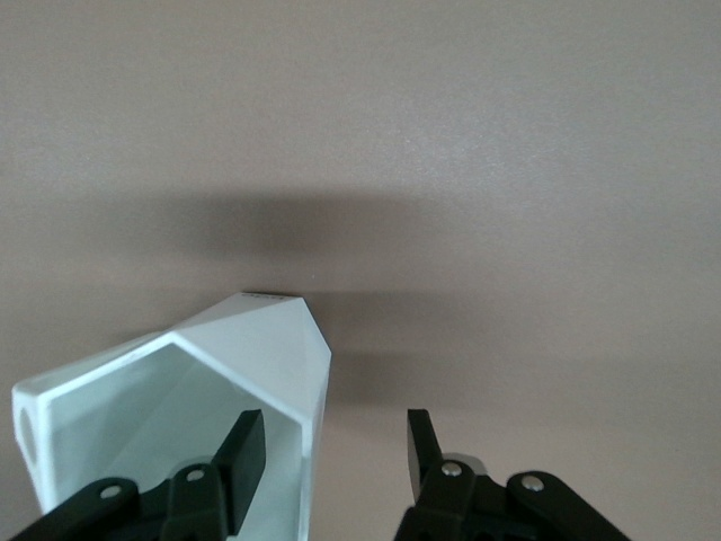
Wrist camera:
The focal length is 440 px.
### Please determine how far apart the surface at x=259, y=480 and the surface at x=220, y=436 are. Report lengths in centimeters. No need to be exact.
4 cm.

### What depth would a depth sensor at the camera report for the surface at x=220, y=436? Report lengths in centimeters. No need to be exact.
19 cm.

### Along the viewing direction, how far away is the surface at x=361, y=417? Report lengths in centimeters. No need to be exact.
22 cm.

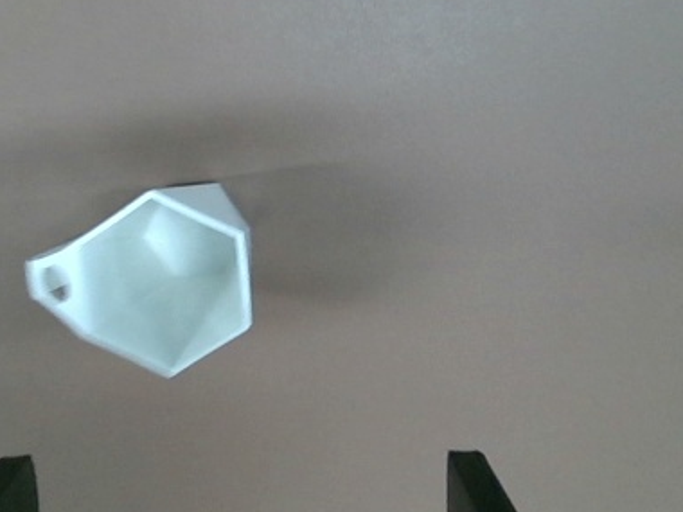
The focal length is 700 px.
### Please determine how far apart the surface at x=101, y=442 and the surface at x=17, y=99 are. Report lengths in centimeters. No need to be exact.
21 cm.

### What depth would a depth sensor at the camera report for the surface at x=133, y=421? Report lengths in centimeters. No need to be exact.
42 cm.

### Along the viewing direction, how far away is the surface at x=498, y=24? Report lengths in centimeters. No need to be exact.
38 cm.

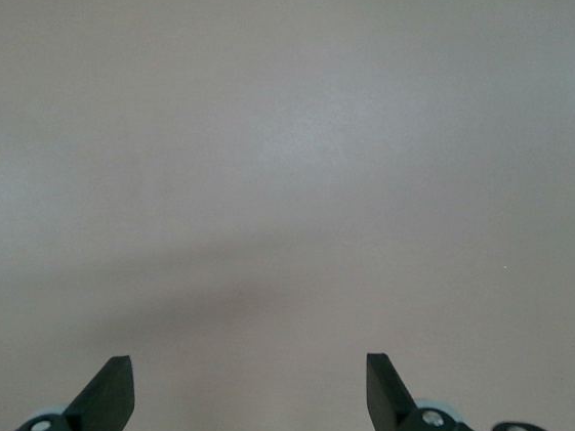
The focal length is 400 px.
### Please determine how far apart the surface at x=125, y=273 and the surface at x=185, y=201 are. Report lengths in centimeters. No need to be exact.
16 cm.

### What depth would a depth sensor at the camera report for the surface at x=185, y=201? Report lengths in centimeters. No need to be exact.
64 cm.

### Along the viewing direction, how far away is the surface at x=125, y=273? Report lengths in centimeters. No need to be exact.
65 cm.

